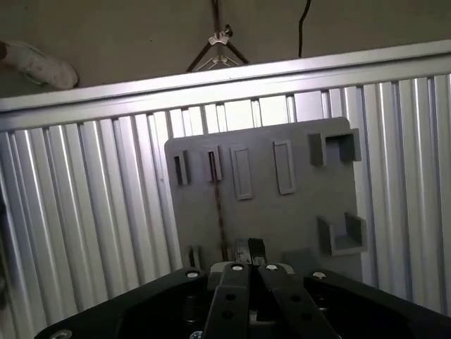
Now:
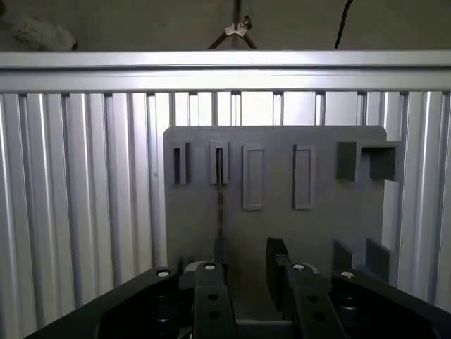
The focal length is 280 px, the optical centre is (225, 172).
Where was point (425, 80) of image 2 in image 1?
[375, 73]
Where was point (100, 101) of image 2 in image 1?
[109, 125]
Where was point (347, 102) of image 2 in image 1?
[313, 99]
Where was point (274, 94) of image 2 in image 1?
[252, 101]
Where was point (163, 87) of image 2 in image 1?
[159, 107]
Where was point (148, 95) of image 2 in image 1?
[148, 115]
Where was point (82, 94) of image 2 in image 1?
[94, 122]
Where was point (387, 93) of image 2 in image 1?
[345, 88]
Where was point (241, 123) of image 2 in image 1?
[227, 128]
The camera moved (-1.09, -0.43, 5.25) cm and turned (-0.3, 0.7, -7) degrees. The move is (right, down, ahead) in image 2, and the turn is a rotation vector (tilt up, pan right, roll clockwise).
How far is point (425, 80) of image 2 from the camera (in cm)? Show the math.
Same point in image 1: (375, 73)
Lens distortion: small
Corrected for the turn = (375, 73) rotated by (0.3, -0.7, 7) degrees = (382, 91)
Disparity in x = 382 − 425 = -43 px
Pixels from centre = 382 − 225 = 157 px
Depth = (focal length × move right − pixels from centre × move ahead) ÷ disparity = (280 × (-1.09) − 157 × 5.25) ÷ (-43) = (-305.2 − 824.25) ÷ (-43) = -1129.45 ÷ (-43) = 26.3 cm
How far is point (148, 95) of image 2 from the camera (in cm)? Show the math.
Same point in image 1: (148, 115)
Lens distortion: small
Corrected for the turn = (148, 115) rotated by (0.3, -0.7, 7) degrees = (152, 104)
Disparity in y = 104 − 95 = 9 px, too small to triangulate
Estimated depth ≈ 26.1 cm
